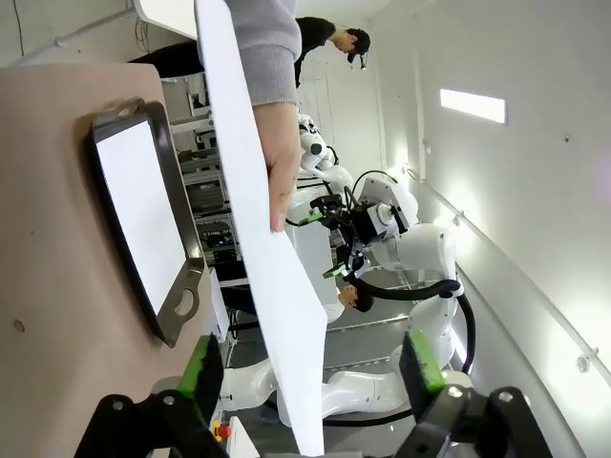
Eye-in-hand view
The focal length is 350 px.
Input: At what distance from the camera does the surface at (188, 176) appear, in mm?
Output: Around 2020 mm.
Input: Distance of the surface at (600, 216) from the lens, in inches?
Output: It's roughly 57.5 in from the lens.
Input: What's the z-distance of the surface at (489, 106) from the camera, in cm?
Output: I'd estimate 239.4 cm.
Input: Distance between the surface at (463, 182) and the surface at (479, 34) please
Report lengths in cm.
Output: About 142.9 cm apart.
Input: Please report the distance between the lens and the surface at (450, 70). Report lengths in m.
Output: It's 2.832 m away.
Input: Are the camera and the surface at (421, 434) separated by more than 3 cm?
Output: Yes.
